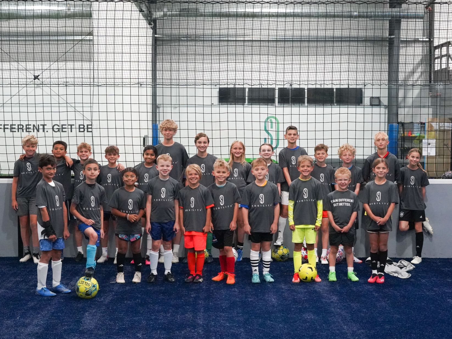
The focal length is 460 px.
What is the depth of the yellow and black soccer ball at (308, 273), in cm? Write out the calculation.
Edges: (298, 272), (317, 272)
Physical span ≈ 20.0 cm
Span in pixels = 317 − 298 = 19 px
Distance from the camera = focal length × physical span ÷ span in pixels = 460 × 20.0 ÷ 19 = 484.2 cm
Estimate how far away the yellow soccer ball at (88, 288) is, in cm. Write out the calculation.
Edges: (75, 287), (98, 287)
Physical span ≈ 21.7 cm
Span in pixels = 98 − 75 = 23 px
Distance from the camera = focal length × physical span ÷ span in pixels = 460 × 21.7 ÷ 23 = 434.0 cm
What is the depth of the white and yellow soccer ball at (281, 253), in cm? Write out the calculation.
Edges: (271, 253), (289, 253)
Physical span ≈ 22.8 cm
Span in pixels = 289 − 271 = 18 px
Distance from the camera = focal length × physical span ÷ span in pixels = 460 × 22.8 ÷ 18 = 582.7 cm
